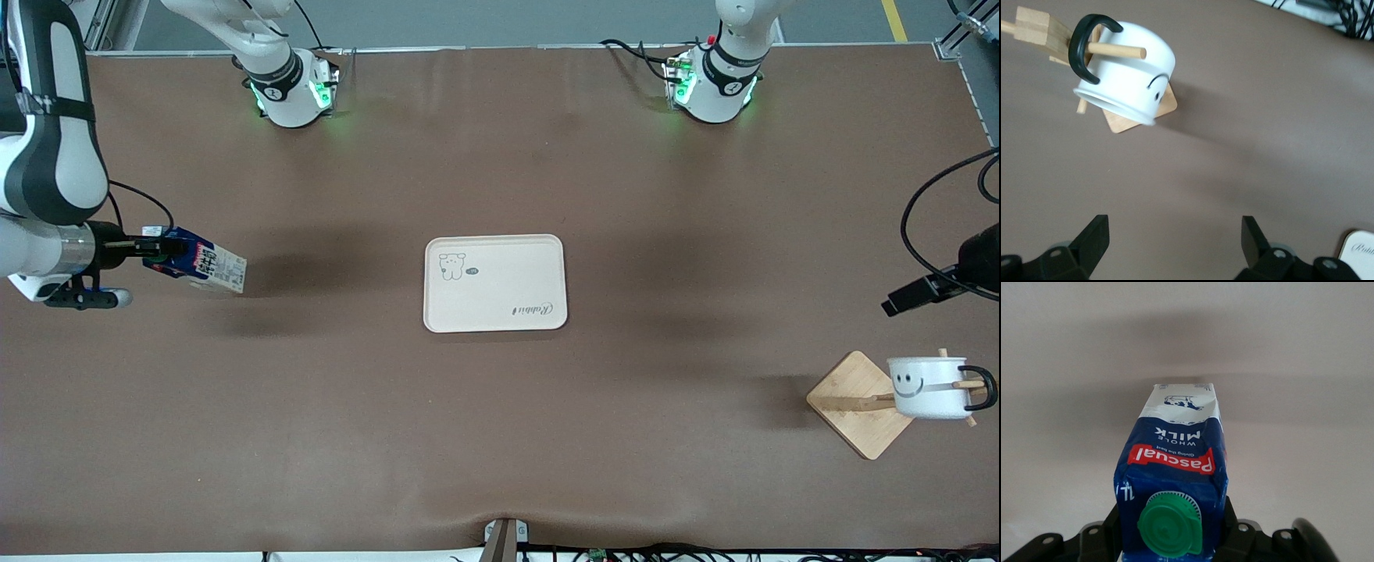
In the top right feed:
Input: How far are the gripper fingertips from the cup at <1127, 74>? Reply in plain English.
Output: Looks like 147 millimeters.
